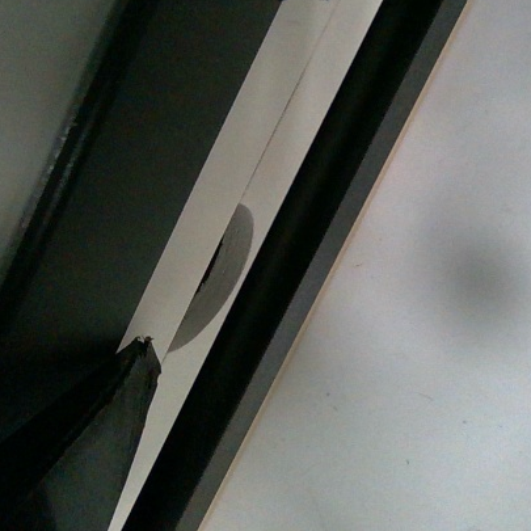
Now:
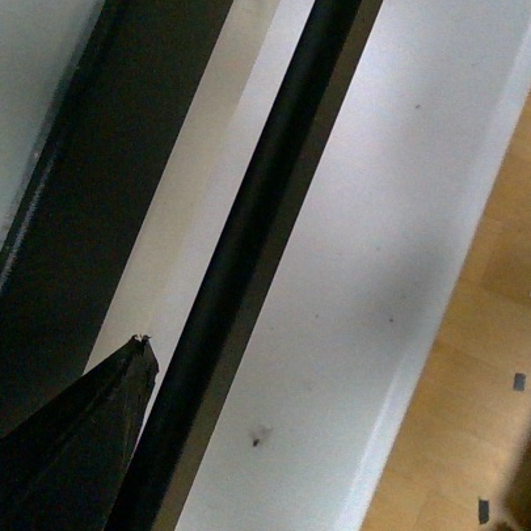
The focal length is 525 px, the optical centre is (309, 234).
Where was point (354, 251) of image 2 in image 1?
out of view
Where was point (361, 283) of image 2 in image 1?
out of view
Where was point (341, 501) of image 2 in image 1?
out of view
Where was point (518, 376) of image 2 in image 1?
out of view
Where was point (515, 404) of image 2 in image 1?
out of view
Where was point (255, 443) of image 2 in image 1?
out of view
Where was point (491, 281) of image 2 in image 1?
out of view
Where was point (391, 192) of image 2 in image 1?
out of view
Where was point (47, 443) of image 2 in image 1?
on the gripper
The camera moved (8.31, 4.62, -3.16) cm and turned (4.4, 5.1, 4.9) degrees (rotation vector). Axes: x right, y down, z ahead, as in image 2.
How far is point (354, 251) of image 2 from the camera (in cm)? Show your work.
In image 1: out of view, so can't triangulate
Depth: about 25.0 cm
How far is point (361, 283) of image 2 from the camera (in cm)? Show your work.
In image 1: out of view, so can't triangulate
Depth: about 24.7 cm
